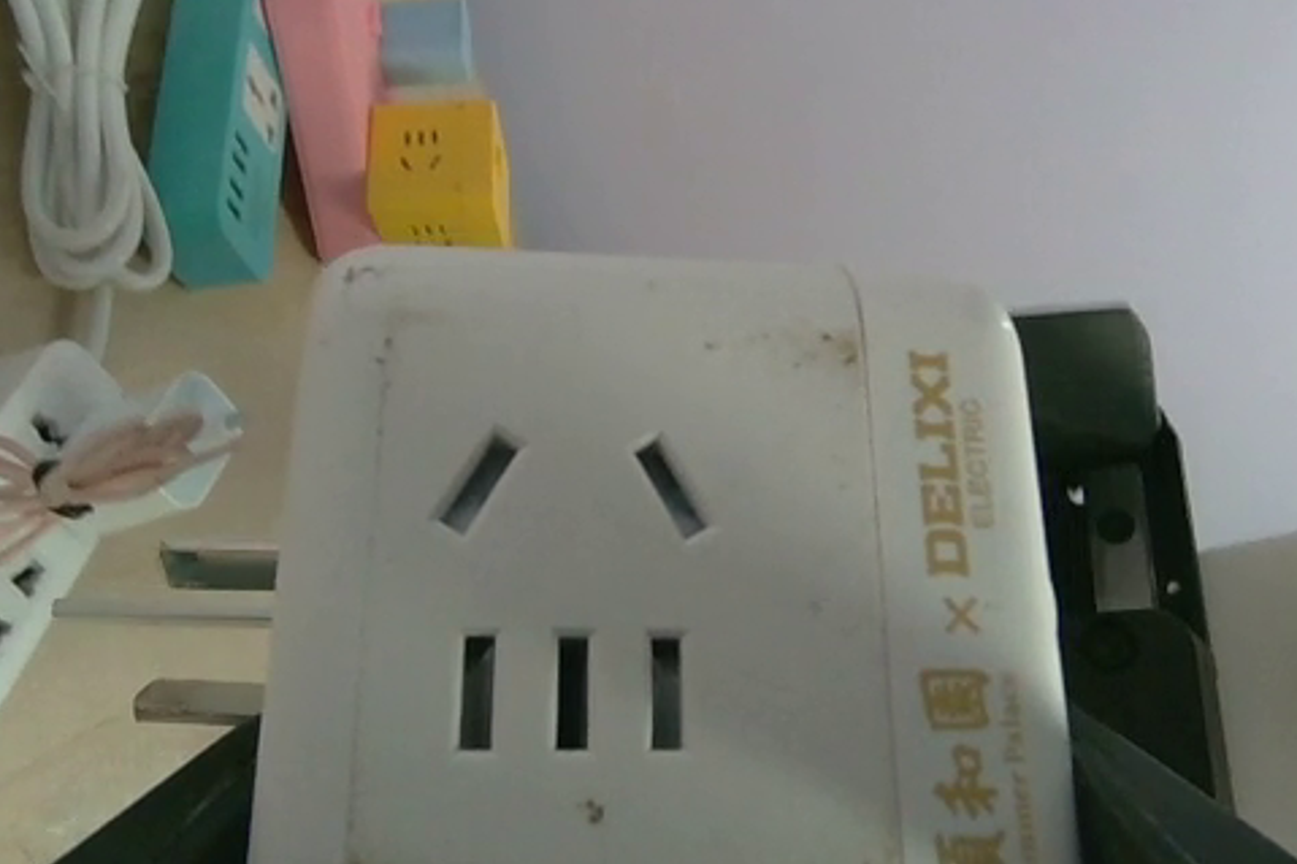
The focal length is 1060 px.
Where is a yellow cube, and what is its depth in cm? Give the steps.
Location: (440, 169)
Edge pixels: (369, 173), (507, 173)
Size in pixels = 507 − 369 = 138 px
True size ≈ 6.3 cm
Depth = focal length × true size ÷ size in pixels = 1060 × 6.3 ÷ 138 = 48.4 cm
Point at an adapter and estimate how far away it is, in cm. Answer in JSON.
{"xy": [217, 144], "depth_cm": 40.1}
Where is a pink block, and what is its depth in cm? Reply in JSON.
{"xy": [326, 20], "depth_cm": 45.4}
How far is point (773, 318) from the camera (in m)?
0.083
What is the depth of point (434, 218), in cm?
48.9
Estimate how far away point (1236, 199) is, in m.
0.683
